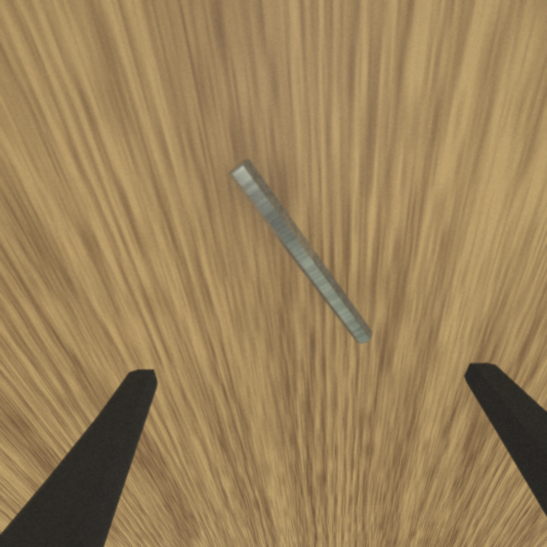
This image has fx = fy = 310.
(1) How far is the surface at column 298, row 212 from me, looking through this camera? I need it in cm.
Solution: 8.6 centimetres.
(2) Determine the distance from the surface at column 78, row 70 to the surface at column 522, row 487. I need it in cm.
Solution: 24.7 centimetres.
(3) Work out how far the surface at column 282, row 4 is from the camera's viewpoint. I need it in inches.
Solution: 2.5 inches.
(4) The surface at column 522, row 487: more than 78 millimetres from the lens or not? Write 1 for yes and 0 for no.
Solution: 1
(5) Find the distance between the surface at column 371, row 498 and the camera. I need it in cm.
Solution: 16.7 centimetres.
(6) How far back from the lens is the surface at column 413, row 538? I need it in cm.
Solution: 19.1 centimetres.
